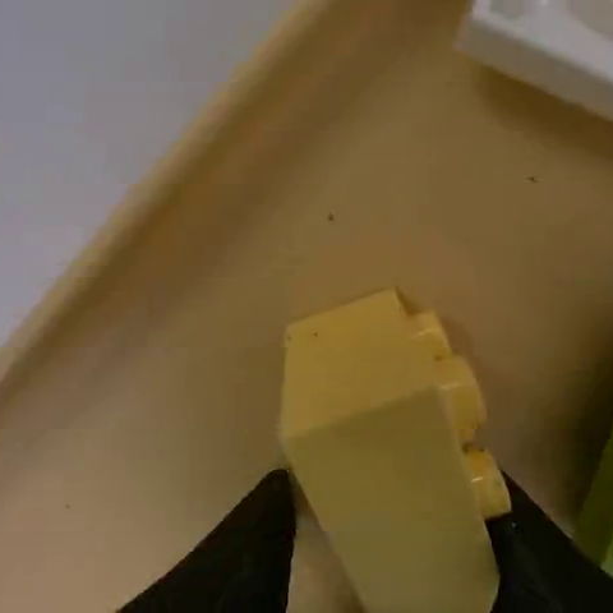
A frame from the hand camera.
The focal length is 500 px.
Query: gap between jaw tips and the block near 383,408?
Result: Straight-line range from the fingertips to the block near 383,408: 0.041 m.
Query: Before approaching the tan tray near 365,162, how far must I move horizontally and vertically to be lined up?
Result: To line the gripper up with the tan tray, it should move 0.003 m left and 0.060 m up.
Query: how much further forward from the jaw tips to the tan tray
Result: Along where the gripper points, the separation between its tips and the tan tray is 0.008 m.
